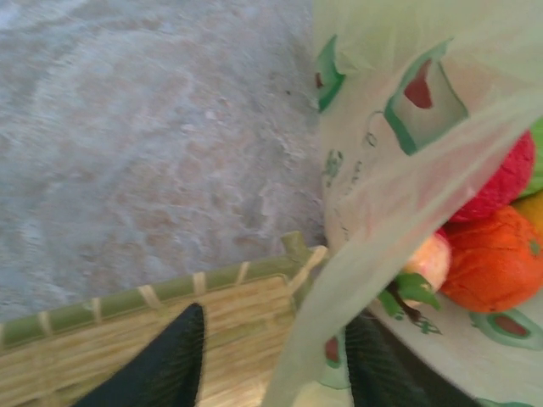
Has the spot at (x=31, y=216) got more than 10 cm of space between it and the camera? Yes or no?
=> Yes
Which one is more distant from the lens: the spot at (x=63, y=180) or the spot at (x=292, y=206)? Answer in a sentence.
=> The spot at (x=292, y=206) sits farther back.
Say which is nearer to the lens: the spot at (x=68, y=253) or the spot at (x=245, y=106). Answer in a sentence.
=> It's the spot at (x=68, y=253).
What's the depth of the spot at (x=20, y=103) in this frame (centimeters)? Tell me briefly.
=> 14.8 cm, roughly.
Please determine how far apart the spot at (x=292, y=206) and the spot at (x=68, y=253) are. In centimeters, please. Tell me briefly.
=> Close to 11.0 cm.
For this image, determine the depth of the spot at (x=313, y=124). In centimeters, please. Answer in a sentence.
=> I'd estimate 21.2 cm.
